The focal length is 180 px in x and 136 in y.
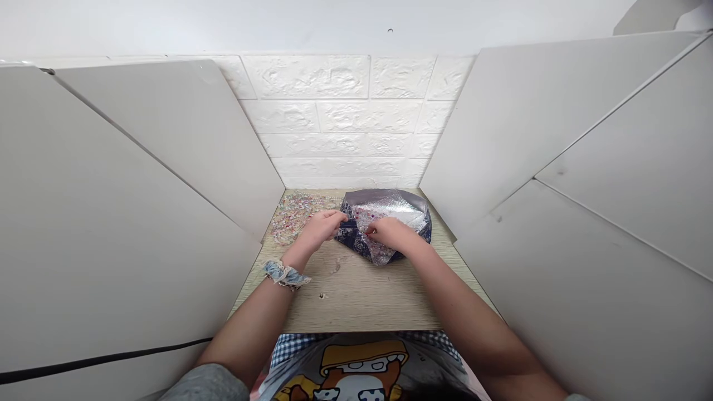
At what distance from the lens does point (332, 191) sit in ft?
1.697

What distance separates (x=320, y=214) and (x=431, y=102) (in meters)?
0.337

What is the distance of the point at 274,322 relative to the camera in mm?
238

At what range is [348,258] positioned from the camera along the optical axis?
13.50 inches

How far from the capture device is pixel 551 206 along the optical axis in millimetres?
189

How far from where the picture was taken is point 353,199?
1.513 ft

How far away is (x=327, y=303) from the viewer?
0.284m

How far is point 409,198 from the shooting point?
427 millimetres

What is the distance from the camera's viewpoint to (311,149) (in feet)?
1.336

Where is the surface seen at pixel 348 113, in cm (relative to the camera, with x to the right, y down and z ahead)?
(-1.1, -22.3, 33.9)

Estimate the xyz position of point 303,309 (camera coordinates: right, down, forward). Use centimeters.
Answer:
(-7.8, 22.4, 27.7)

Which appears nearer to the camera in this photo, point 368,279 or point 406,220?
point 368,279

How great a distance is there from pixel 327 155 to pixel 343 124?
9.8 cm

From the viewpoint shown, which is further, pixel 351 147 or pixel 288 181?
pixel 288 181

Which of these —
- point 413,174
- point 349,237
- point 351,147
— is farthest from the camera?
point 413,174

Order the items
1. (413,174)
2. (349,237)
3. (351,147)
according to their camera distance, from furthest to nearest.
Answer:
(413,174), (351,147), (349,237)

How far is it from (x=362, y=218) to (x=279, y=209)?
0.701ft

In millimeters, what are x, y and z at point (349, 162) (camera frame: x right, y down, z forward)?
(-12, -129, 441)

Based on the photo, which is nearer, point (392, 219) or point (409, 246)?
point (409, 246)

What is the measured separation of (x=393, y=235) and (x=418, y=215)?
0.170m

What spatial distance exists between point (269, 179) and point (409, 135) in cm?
34.5

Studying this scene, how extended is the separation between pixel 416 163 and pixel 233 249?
0.464 metres

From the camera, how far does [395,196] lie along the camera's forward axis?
1.423 feet
